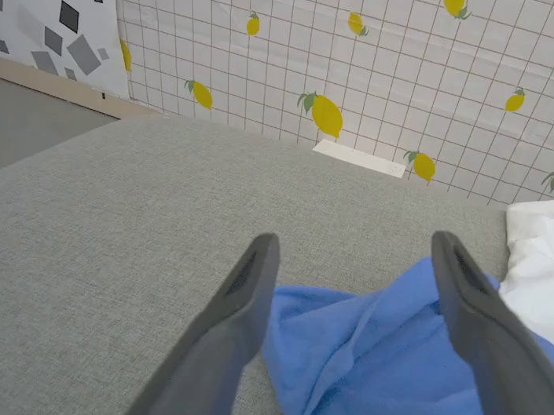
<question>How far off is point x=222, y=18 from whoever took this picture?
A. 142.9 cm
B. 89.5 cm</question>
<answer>B</answer>
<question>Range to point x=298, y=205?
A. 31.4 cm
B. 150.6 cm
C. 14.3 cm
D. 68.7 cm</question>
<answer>A</answer>
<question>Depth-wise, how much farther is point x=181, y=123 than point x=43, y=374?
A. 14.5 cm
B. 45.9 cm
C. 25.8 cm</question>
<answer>C</answer>
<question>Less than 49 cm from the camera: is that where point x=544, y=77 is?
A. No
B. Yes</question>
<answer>A</answer>
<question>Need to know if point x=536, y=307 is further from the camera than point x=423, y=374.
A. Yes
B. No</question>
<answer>A</answer>
